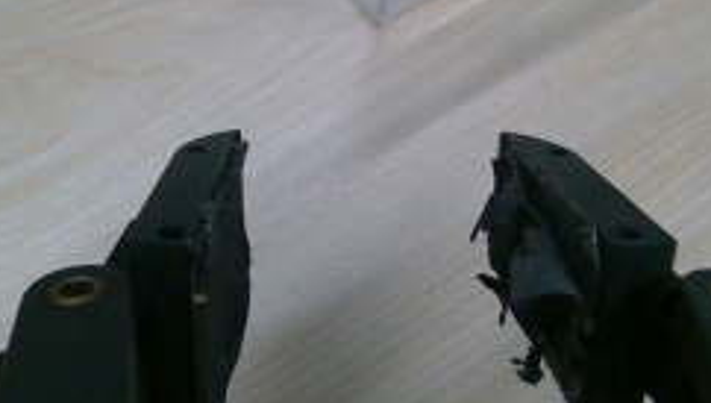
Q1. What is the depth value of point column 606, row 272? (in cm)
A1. 7.5

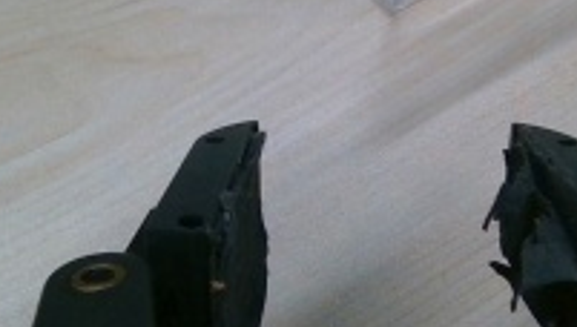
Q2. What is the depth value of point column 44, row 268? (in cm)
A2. 15.3

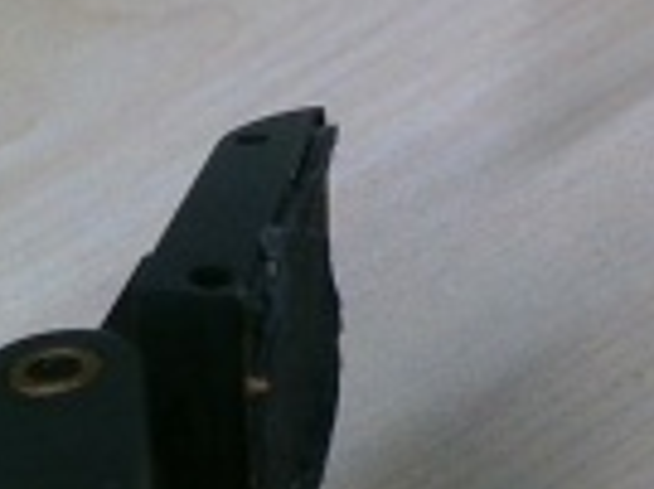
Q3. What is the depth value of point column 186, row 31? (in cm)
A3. 17.9

